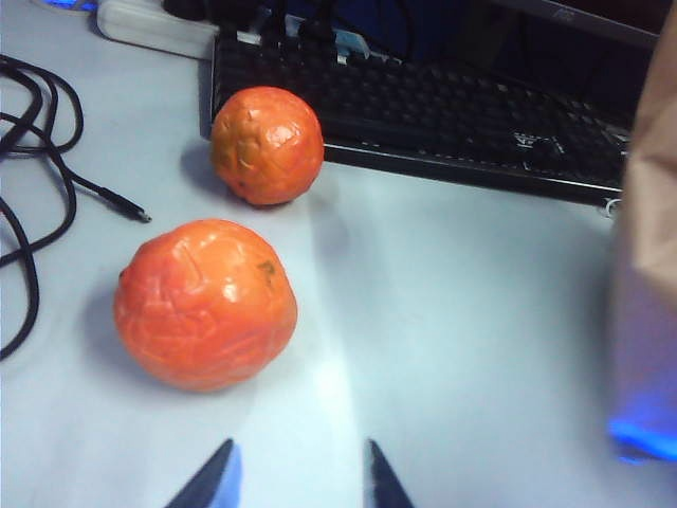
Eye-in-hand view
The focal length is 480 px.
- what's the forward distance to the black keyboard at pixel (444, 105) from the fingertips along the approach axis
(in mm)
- about 411 mm
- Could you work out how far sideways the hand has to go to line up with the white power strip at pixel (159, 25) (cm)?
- left by 16.3 cm
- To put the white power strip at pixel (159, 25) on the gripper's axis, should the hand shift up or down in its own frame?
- up
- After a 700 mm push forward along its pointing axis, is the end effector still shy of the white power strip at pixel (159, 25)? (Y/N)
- N
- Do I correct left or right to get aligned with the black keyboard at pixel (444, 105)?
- right
